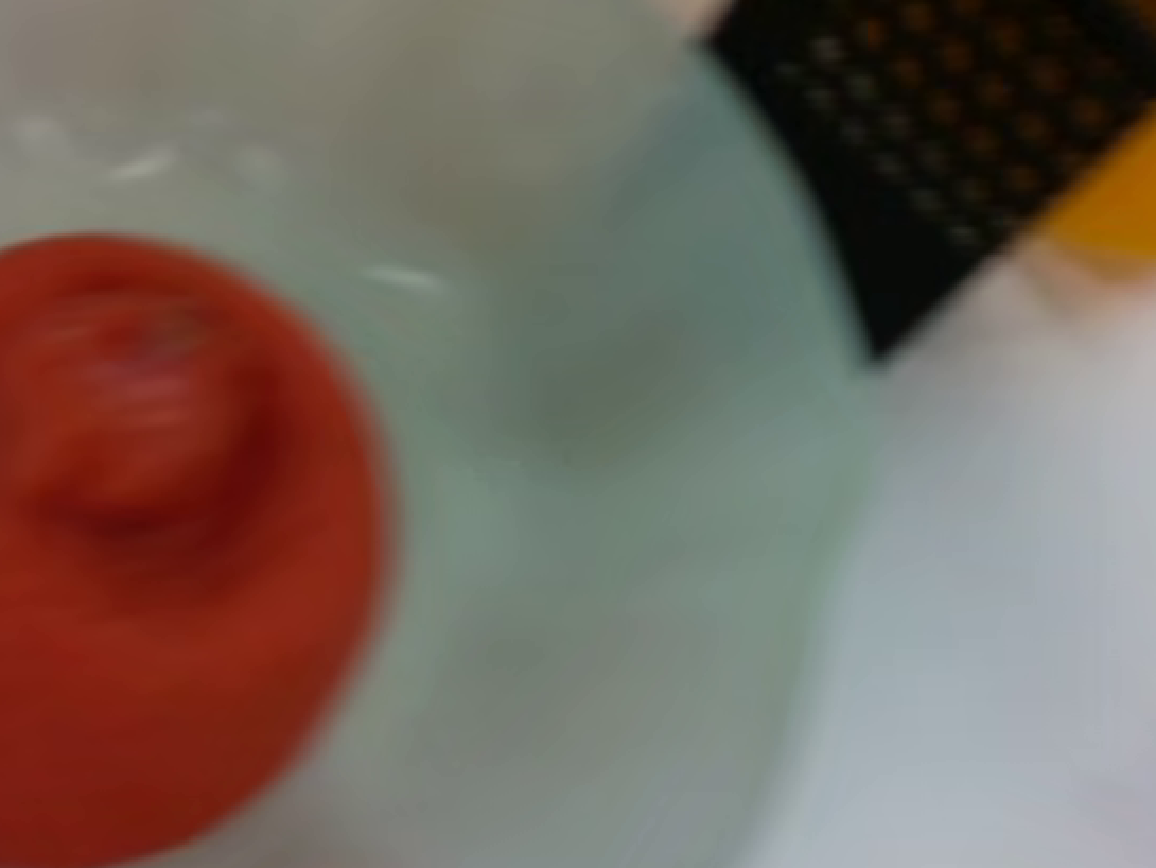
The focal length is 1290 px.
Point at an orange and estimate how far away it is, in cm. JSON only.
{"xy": [119, 561], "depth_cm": 16.4}
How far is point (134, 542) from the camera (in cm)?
16.7
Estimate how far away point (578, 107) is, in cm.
25.1
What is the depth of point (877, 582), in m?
0.279
